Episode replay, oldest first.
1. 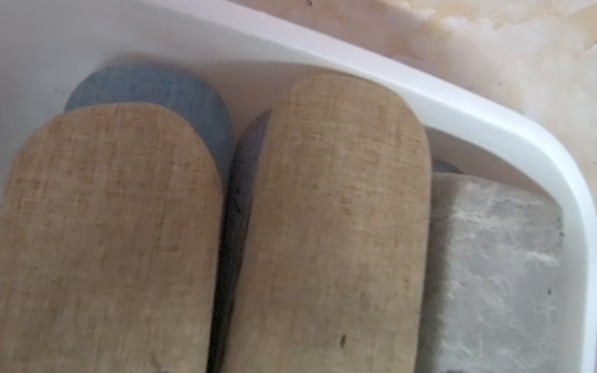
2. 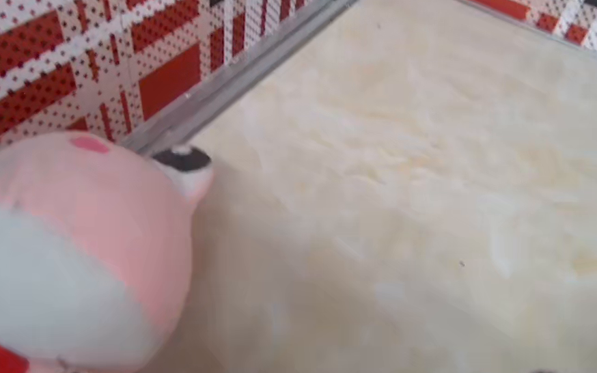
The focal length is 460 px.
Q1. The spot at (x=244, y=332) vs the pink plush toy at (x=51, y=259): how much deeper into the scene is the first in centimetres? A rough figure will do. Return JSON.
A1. {"value_cm": 8}

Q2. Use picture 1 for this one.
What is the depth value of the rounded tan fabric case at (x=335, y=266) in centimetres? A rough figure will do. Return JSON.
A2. {"value_cm": 14}

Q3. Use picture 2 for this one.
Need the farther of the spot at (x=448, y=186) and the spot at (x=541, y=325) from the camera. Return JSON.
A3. {"value": "spot at (x=448, y=186)"}

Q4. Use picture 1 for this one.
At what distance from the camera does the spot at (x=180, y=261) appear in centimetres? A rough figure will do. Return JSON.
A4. {"value_cm": 13}

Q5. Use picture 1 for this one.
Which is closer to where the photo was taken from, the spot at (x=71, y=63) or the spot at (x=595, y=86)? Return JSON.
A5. {"value": "spot at (x=71, y=63)"}

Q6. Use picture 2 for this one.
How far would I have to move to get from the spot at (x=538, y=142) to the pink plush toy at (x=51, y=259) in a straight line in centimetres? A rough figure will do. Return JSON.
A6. {"value_cm": 33}

